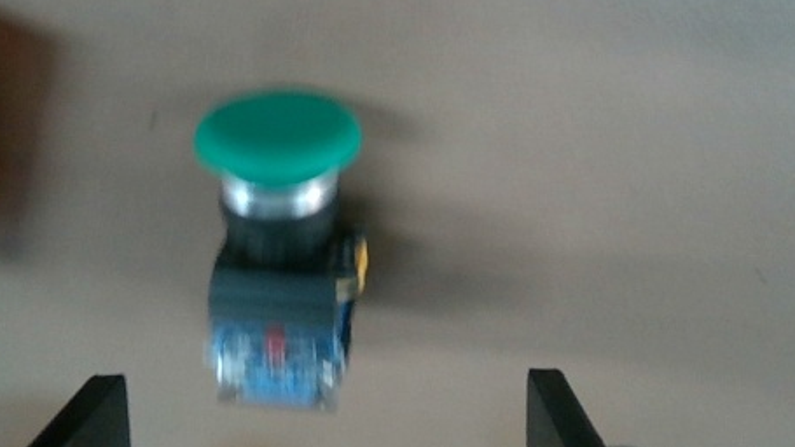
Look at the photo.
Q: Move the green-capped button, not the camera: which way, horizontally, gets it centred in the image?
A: right
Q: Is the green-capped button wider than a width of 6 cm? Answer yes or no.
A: no
